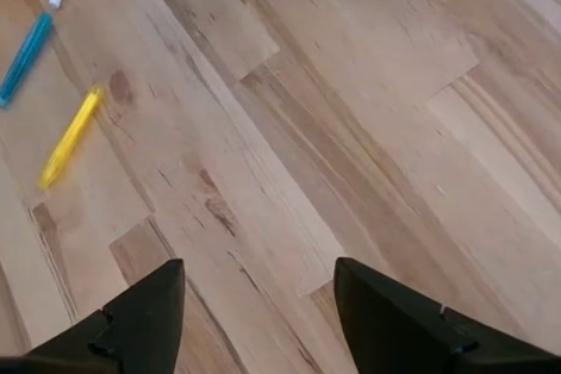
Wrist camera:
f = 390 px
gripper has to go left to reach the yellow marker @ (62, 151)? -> yes
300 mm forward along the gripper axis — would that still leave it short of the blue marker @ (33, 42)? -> no
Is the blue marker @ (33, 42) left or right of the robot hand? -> left
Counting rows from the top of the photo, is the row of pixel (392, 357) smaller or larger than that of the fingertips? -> larger
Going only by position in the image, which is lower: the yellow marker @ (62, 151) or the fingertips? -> the fingertips
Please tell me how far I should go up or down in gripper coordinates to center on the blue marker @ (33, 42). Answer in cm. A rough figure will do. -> up 7 cm
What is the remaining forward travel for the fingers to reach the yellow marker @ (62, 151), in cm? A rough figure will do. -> 19 cm
